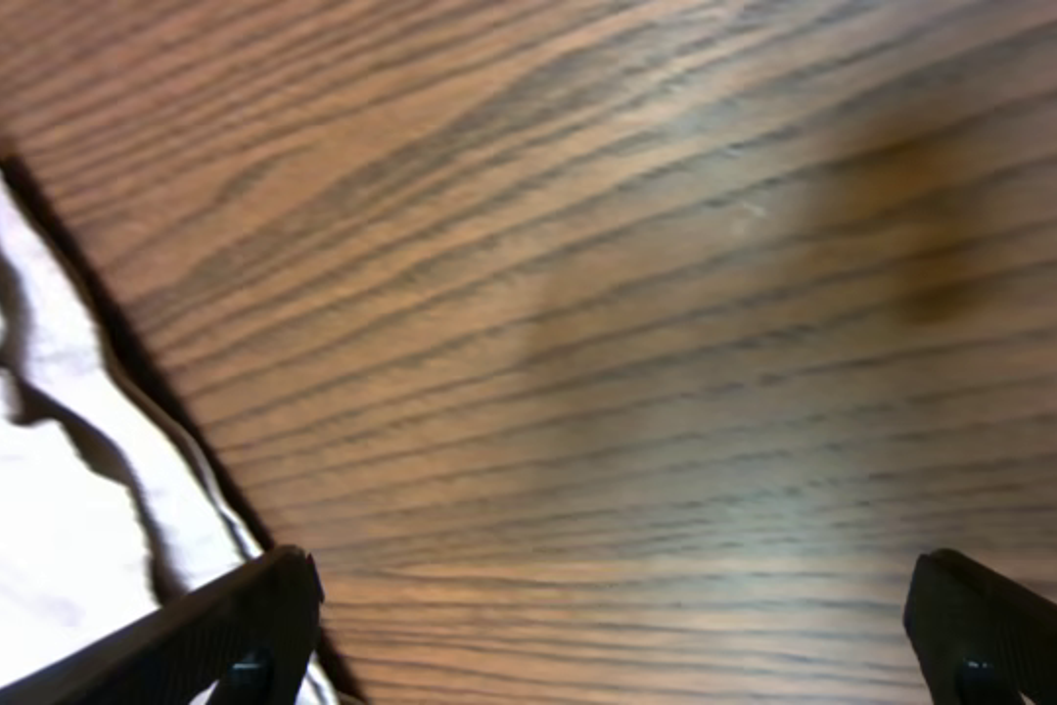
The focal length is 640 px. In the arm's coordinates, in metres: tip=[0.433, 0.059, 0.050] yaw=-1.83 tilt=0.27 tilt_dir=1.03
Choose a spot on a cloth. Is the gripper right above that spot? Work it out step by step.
Cloth: pixel (106, 498)
Spot straight below the gripper: (676, 417)
Offset right in the picture ≈ -0.192 m
Offset up in the picture ≈ -0.057 m
Picture right, in the arm's axes = (cos(yaw), sin(yaw)) = (cos(-1.83), sin(-1.83)) = (-0.256, -0.967)
Picture up, in the arm's axes = (-sin(yaw), cos(yaw)) = (0.967, -0.256)
Move = offset right · picture right + offset up · picture up = -0.192 · (-0.256, -0.967) + (-0.057) · (0.967, -0.256) = (-0.006, 0.200) m
New position = tip + move = (0.433, 0.059) + (-0.006, 0.200) = (0.427, 0.259) m
Distance to move = √((-0.006)² + 0.200²) = 0.200 m
Lined up (within 0.02 m)? 0.200 ≥ 0.02, so no
